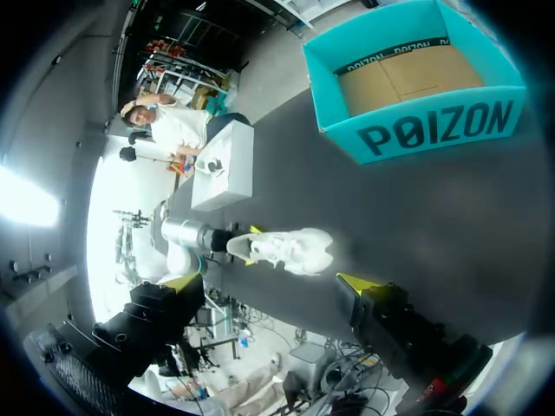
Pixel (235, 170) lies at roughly 60.4 centimetres from the camera.
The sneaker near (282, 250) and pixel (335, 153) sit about 25.6 centimetres from each other.
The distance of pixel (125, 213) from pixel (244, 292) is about 149.4 centimetres.
